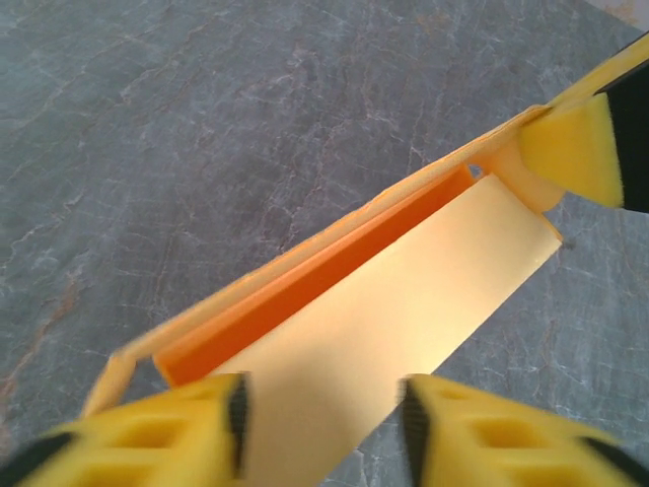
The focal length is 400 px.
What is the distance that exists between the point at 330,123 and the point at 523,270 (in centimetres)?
20.6

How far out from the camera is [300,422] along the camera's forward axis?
101 mm

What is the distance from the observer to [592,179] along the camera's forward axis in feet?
0.388

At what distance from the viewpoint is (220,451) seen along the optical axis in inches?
2.82

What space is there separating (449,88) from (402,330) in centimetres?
29.6

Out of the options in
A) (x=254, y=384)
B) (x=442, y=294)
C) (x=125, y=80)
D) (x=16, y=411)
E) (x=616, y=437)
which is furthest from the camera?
(x=125, y=80)

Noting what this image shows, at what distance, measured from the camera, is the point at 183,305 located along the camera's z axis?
0.220 meters

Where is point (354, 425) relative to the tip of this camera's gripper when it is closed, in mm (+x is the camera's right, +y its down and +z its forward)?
(8, 13, 11)

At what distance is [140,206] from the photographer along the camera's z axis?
244mm

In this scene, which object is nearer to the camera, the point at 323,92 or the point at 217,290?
the point at 217,290

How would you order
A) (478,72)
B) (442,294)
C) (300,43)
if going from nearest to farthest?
(442,294), (300,43), (478,72)

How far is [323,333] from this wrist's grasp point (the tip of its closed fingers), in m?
0.019

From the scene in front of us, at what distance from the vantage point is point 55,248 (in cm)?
22.3

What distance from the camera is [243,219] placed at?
25.2 centimetres

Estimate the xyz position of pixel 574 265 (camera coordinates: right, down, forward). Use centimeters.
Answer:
(17.9, 1.5, 27.8)

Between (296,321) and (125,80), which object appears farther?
(125,80)

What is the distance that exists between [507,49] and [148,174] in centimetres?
36.0

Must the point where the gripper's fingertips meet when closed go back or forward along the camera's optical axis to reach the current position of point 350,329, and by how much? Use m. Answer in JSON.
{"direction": "forward", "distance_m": 0.019}

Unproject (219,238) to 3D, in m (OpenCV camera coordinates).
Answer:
(-0.061, -0.003, 0.242)

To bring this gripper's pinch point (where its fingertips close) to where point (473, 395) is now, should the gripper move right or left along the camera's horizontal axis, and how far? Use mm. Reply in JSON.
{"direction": "right", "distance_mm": 29}

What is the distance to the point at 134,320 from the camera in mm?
211

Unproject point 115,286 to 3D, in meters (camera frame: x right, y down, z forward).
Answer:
(-0.113, 0.023, 0.218)

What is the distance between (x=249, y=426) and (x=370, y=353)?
37 millimetres

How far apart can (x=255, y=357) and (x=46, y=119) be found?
0.256 m

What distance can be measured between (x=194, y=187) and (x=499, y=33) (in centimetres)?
35.2

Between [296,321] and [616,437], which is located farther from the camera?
[616,437]

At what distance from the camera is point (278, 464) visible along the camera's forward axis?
0.317 feet
